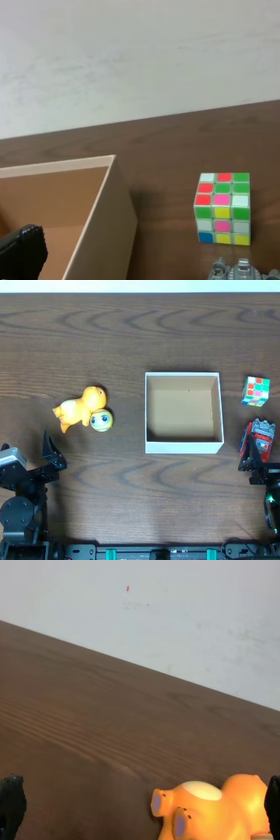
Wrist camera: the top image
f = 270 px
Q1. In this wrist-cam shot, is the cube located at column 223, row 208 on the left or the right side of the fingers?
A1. Confirmed: right.

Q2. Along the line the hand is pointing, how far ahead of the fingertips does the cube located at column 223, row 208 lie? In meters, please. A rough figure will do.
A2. Roughly 0.15 meters ahead of the tips.

